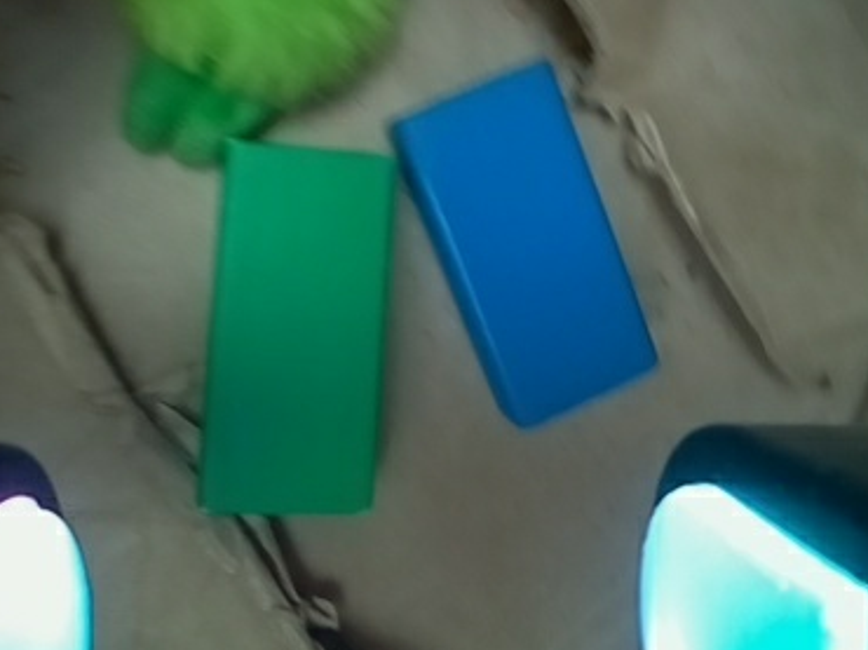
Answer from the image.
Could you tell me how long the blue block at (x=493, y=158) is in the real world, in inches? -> Looks like 2.3 in.
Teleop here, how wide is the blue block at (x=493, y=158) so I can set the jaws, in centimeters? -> Close to 3.0 cm.
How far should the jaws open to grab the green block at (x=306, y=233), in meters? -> 0.028 m, roughly.
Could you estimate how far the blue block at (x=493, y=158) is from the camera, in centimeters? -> About 13.4 cm from the camera.
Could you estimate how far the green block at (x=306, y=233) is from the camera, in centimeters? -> I'd say 12.9 cm.
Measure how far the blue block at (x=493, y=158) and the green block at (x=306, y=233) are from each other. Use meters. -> Estimated: 0.035 m.
